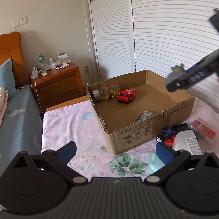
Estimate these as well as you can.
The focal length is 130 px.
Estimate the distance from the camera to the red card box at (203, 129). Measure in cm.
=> 27.0
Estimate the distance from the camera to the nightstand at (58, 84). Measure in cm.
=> 108.5
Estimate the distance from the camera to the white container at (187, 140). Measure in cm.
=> 20.2
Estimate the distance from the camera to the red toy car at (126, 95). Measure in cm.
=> 39.4
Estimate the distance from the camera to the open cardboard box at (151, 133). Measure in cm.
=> 27.9
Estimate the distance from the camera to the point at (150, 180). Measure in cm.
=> 5.7
